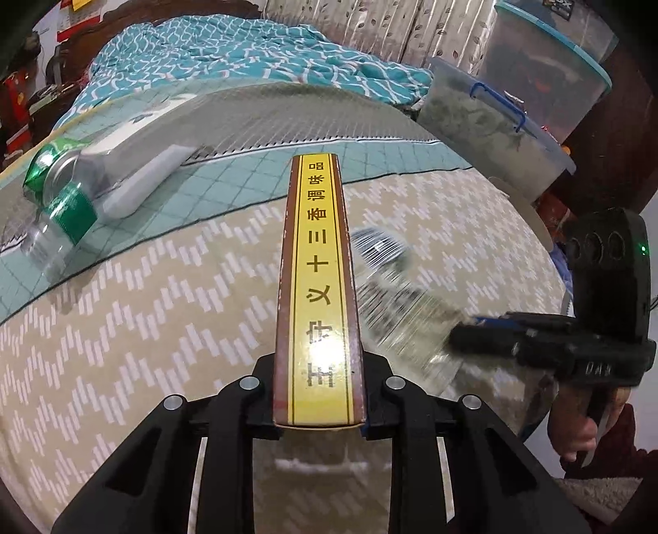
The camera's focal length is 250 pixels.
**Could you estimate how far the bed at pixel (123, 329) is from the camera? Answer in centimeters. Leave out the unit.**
10.7

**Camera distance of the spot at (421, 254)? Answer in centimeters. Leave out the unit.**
20.0

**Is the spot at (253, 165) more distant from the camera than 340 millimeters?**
no

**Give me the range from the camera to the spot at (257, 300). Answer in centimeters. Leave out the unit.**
14.1

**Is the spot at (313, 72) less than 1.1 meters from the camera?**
yes

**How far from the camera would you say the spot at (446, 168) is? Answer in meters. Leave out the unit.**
0.332

